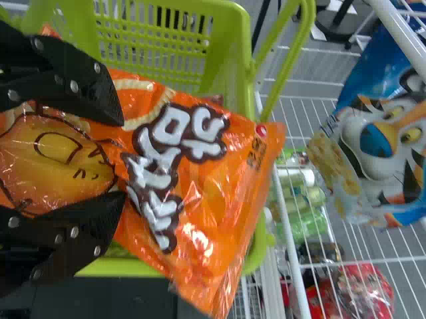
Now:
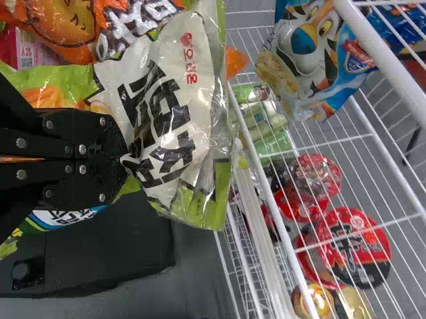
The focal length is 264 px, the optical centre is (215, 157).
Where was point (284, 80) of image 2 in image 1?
[343, 176]
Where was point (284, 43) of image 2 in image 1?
[350, 136]
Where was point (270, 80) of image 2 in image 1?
[323, 168]
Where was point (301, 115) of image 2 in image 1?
[356, 219]
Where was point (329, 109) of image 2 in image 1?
[394, 222]
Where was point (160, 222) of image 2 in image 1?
[167, 294]
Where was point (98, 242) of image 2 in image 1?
[94, 305]
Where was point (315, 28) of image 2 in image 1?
[396, 131]
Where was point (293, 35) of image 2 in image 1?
[364, 131]
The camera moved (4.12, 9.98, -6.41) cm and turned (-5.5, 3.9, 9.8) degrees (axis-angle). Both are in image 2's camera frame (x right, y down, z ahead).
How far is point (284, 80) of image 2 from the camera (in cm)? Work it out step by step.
In image 1: (343, 176)
Lens distortion: small
Corrected for the turn = (343, 176) rotated by (5.5, -3.9, -9.8) degrees = (321, 131)
Disparity in y = 131 − 80 = 51 px
Pixels from centre = 131 − 157 = -26 px
Depth = (focal length × move down − pixels from centre × move ahead) / disparity = (264 × 9.98 − (-26) × (-6.41)) / 51 = (2634.72 − 166.66) / 51 = 2468.06 / 51 = 48.4 cm
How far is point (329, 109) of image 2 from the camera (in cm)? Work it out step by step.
In image 1: (394, 222)
Lens distortion: small
Corrected for the turn = (394, 222) rotated by (5.5, -3.9, -9.8) degrees = (373, 166)
Disparity in y = 166 − 109 = 57 px
Pixels from centre = 166 − 157 = 9 px
Depth = (focal length × move down − pixels from centre × move ahead) / disparity = (264 × 9.98 − 9 × (-6.41)) / 57 = (2634.72 − (-57.69)) / 57 = 2692.41 / 57 = 47.2 cm
